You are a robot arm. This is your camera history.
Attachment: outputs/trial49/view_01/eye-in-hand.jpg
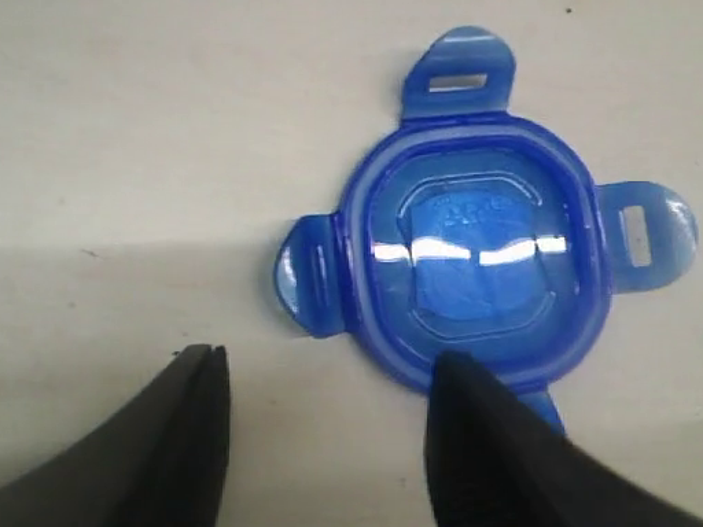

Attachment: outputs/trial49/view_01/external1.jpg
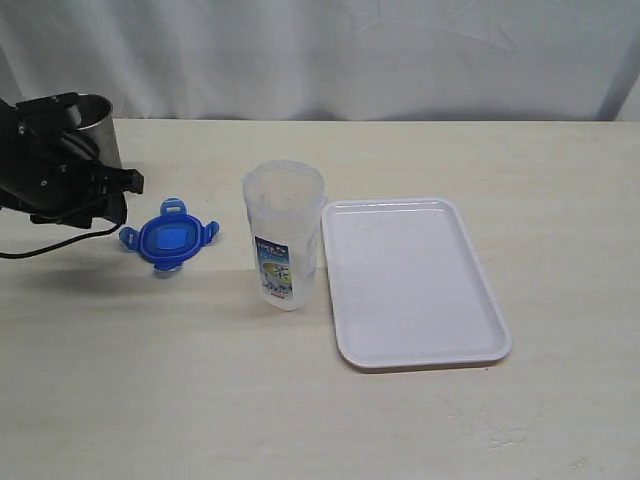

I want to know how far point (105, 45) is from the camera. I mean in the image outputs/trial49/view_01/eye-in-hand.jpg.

Approx. 18.6 cm.

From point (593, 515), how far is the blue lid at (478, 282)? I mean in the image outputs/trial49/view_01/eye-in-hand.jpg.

Approx. 13.6 cm.

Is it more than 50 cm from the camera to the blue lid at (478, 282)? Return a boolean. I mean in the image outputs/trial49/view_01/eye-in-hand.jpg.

False

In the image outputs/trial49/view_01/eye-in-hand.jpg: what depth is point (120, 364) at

Approx. 18.3 cm.

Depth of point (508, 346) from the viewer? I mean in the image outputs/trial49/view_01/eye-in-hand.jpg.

Approx. 20.8 cm.

